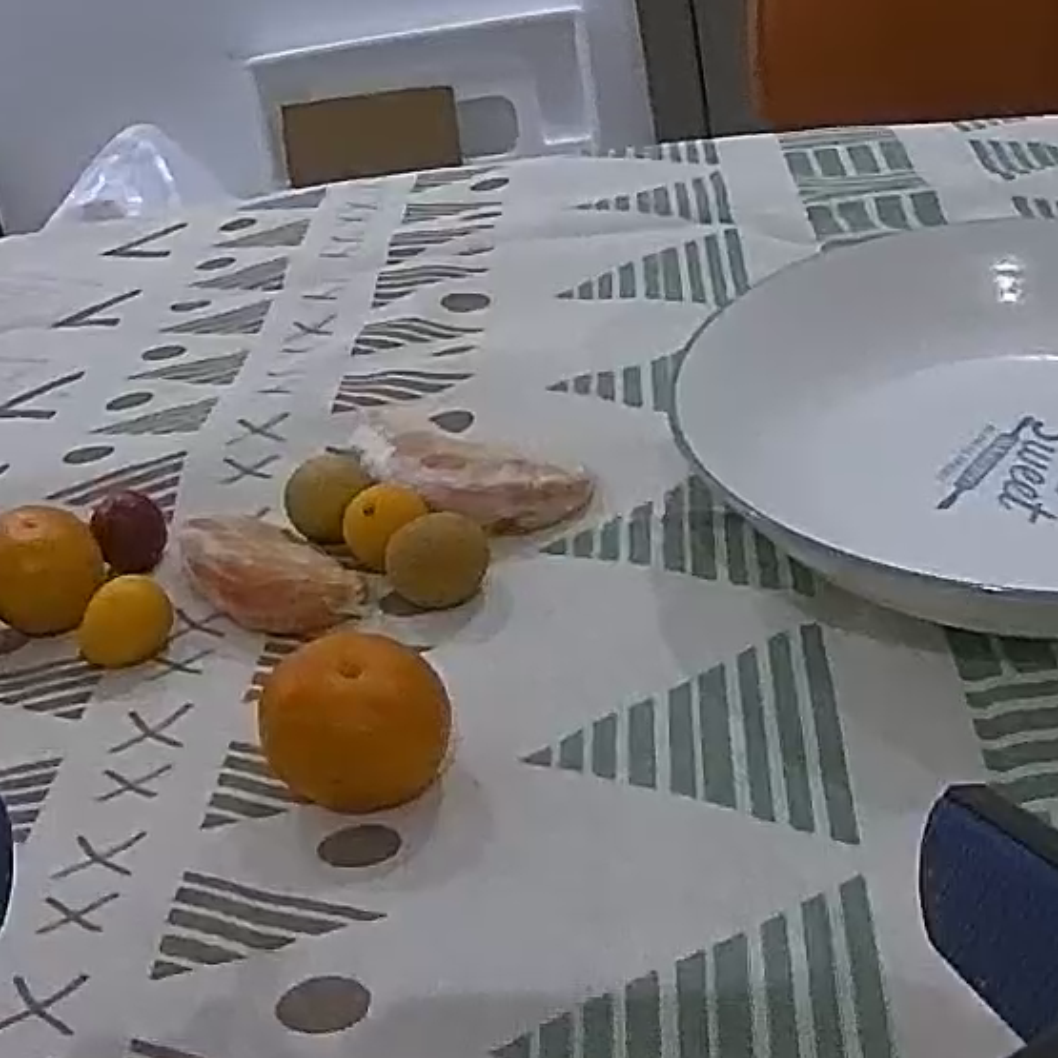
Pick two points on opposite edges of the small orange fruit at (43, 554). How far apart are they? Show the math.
Actual size ~ 3.8 cm
Edge pixels: (4, 620), (69, 513)
Size in the image = sqrt((69 - 4)**2 + (620 - 513)**2) = 125 px
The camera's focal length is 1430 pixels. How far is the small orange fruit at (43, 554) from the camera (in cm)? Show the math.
Distance from the camera = focal length * actual size / size in the image = 1430 * 3.8 / 125 = 43.5 cm
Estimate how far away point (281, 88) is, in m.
1.922
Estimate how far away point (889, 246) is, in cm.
44.8
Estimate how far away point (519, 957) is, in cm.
27.4
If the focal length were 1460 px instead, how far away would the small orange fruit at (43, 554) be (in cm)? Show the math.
Distance from the camera = focal length * actual size / size in the image = 1460 * 3.8 / 125 = 44.4 cm
